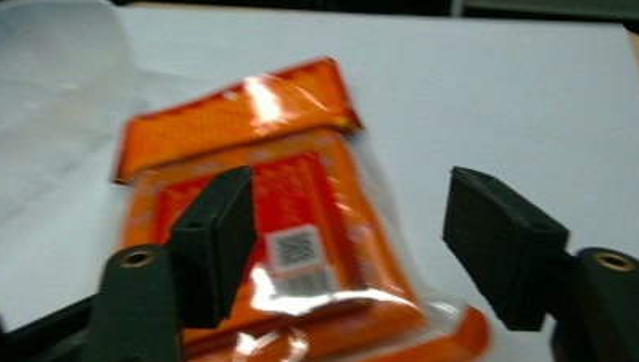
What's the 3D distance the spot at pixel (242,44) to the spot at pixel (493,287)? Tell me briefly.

Around 0.394 meters.

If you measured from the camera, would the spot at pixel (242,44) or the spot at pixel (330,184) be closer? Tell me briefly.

Closer: the spot at pixel (330,184)

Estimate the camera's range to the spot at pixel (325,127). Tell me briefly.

Around 0.242 meters.

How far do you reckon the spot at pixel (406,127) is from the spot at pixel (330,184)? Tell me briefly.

roughly 0.096 meters

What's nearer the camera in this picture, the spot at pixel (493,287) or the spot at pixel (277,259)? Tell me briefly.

Closer: the spot at pixel (493,287)

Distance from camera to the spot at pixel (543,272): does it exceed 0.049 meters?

Yes

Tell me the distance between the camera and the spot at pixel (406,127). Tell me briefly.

Around 0.263 meters.

